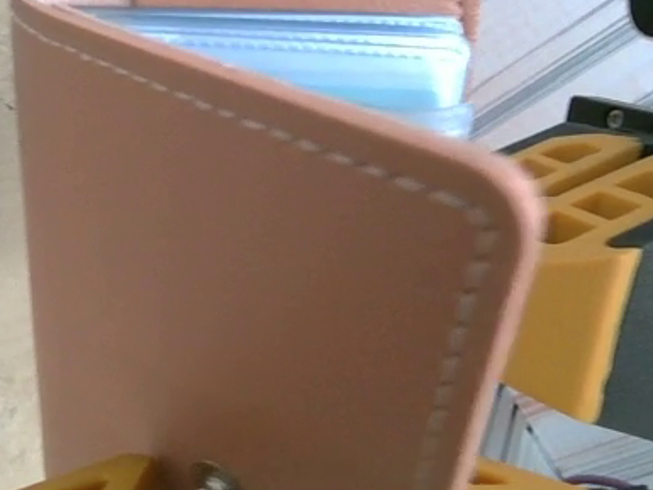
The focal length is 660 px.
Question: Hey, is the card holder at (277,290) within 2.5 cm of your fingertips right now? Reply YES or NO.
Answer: NO

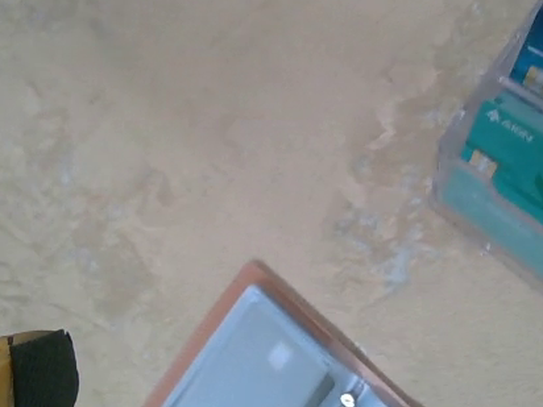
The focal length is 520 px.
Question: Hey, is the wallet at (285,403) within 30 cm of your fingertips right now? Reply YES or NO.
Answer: YES

